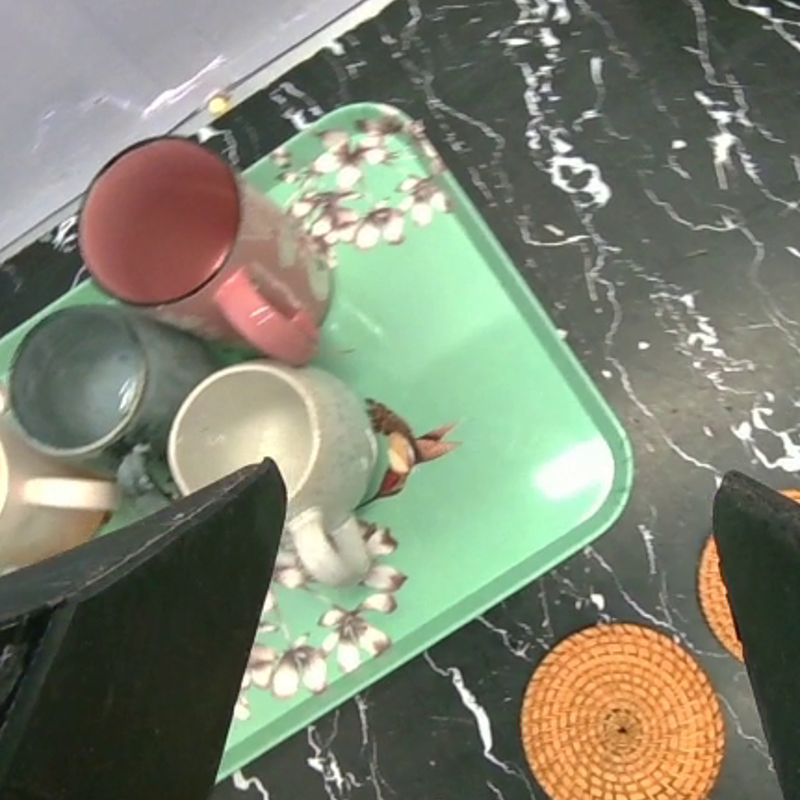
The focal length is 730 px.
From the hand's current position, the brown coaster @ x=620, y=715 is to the right.
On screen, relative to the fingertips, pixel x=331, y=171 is higher.
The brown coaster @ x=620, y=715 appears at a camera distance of 38.9 centimetres.
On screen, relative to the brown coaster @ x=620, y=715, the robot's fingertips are higher.
